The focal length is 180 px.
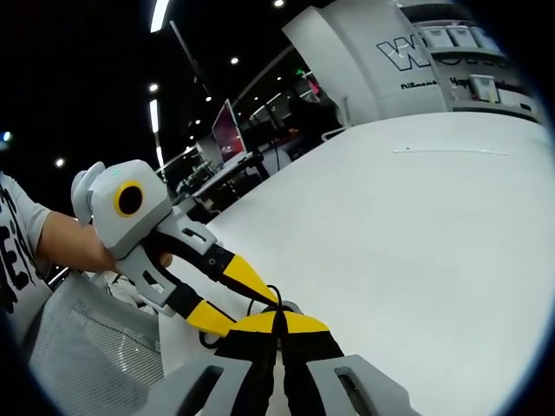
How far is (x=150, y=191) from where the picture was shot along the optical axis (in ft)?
0.39

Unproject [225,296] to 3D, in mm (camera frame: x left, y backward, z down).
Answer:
(68, -215, 96)

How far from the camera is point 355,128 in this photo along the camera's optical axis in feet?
2.82

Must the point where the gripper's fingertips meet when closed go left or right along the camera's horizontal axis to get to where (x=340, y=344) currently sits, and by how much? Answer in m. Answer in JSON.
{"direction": "right", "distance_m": 0.040}

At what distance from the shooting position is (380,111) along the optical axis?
1.61 metres

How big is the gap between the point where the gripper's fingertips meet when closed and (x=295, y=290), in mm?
51

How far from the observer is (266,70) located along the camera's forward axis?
280.6 cm

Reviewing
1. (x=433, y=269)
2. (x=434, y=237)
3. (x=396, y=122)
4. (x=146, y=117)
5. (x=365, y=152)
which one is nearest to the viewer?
(x=433, y=269)

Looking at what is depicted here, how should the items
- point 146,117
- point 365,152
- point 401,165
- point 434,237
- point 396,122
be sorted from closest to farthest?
point 434,237
point 401,165
point 365,152
point 396,122
point 146,117

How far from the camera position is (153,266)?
0.389ft

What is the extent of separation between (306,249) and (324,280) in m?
0.06

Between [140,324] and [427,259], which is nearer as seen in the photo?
[427,259]

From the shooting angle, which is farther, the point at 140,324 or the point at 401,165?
the point at 401,165

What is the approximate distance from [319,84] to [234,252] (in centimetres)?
249.8

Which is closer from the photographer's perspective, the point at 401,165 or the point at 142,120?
the point at 401,165

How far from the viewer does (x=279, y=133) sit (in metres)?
2.47

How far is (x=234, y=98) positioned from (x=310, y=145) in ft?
9.30

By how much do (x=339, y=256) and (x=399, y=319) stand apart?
97mm

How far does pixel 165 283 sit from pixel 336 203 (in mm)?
256

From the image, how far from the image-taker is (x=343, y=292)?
0.14 metres

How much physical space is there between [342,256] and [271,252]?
0.10 m

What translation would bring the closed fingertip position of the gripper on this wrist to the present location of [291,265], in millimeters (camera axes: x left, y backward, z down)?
(-11, -85, -10)

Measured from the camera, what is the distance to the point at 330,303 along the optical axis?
142 millimetres

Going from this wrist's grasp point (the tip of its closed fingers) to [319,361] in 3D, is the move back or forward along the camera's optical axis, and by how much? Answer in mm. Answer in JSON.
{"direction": "back", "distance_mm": 72}

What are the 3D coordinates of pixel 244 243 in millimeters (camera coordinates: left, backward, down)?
(63, -322, 38)

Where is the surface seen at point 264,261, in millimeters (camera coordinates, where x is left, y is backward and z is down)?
(21, -245, 54)

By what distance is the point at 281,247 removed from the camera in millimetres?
253
